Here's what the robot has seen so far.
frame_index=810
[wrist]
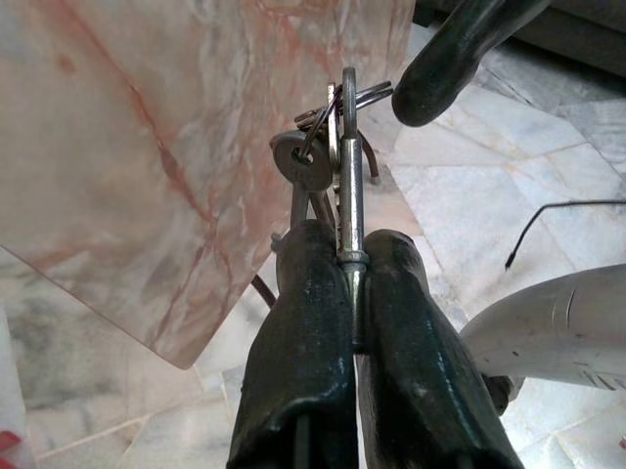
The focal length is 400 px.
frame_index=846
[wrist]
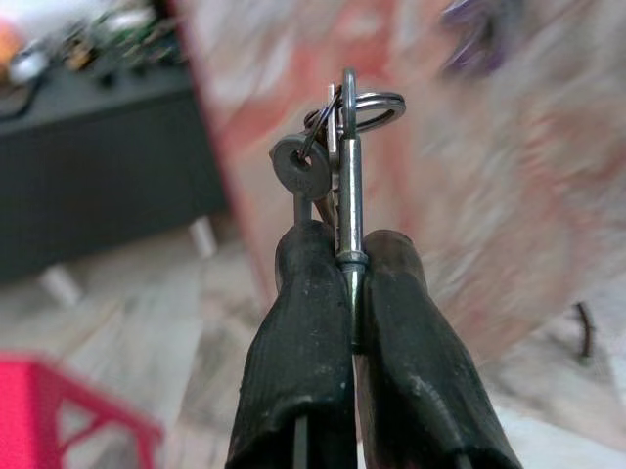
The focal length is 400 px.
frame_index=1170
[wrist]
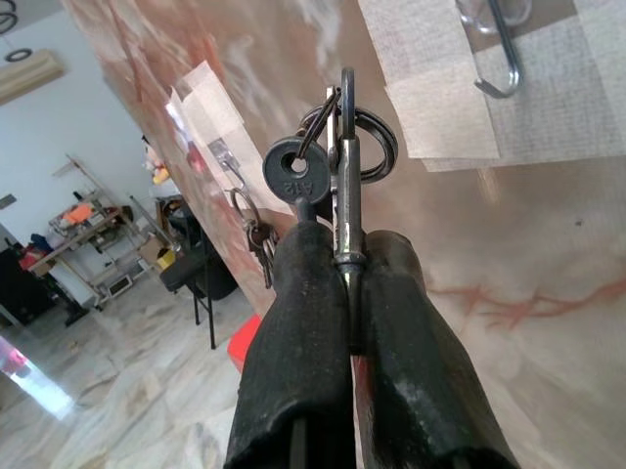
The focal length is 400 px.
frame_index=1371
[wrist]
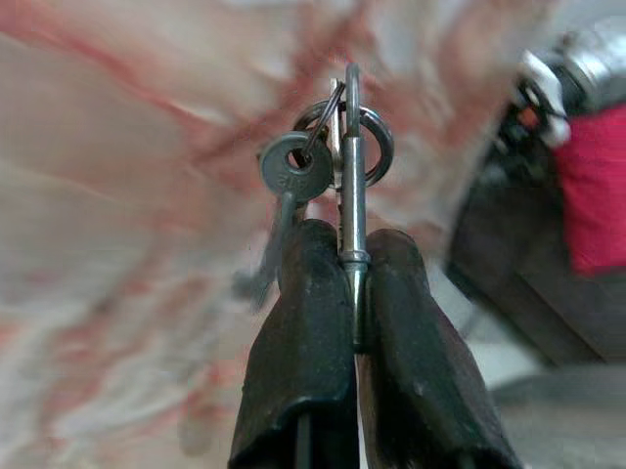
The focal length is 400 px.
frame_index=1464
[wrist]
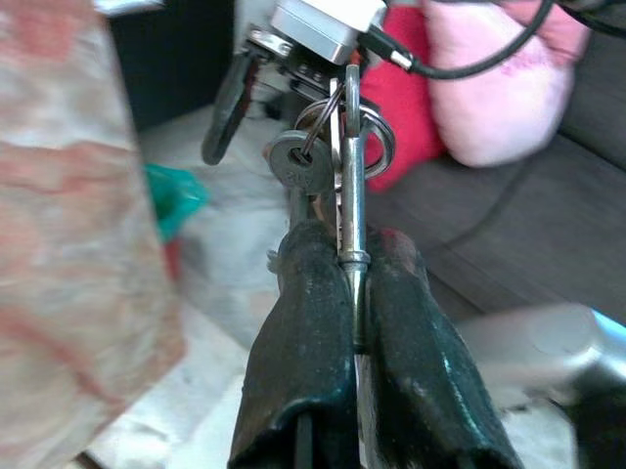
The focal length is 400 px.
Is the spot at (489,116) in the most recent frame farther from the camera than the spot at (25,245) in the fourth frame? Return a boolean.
True

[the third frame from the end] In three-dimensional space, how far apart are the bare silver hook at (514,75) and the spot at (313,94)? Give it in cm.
9.9

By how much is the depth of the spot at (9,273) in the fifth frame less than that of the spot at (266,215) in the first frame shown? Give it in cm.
26.3

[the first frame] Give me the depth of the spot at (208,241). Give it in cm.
47.1

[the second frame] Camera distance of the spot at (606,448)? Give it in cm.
77.4

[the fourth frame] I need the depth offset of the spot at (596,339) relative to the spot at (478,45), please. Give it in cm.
61.5

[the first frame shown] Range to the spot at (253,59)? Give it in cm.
41.3

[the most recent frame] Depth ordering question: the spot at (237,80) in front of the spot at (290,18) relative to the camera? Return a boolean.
False

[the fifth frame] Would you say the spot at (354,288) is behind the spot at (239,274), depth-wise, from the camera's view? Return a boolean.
False

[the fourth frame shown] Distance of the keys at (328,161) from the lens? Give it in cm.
10.7

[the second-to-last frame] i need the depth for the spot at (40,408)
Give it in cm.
18.4

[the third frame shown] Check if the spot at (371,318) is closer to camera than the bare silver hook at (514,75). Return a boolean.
True

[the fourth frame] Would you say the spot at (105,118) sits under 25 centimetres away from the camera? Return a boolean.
True

